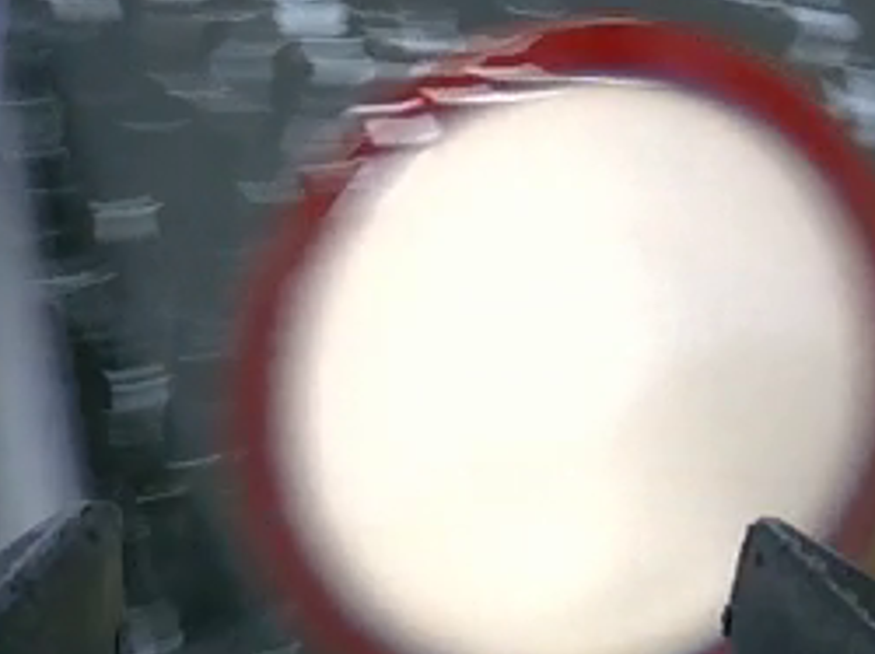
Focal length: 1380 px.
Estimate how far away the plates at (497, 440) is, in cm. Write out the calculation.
Physical size ≈ 20.2 cm
Edge pixels: (283, 610), (862, 151)
Size in pixels = √((862 − 283)² + (610 − 151)²) = 739 px
Depth = focal length × physical size / size in pixels = 1380 × 20.2 / 739 = 37.7 cm
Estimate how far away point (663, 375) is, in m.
0.378
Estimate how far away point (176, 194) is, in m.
0.498
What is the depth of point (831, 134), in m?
0.341
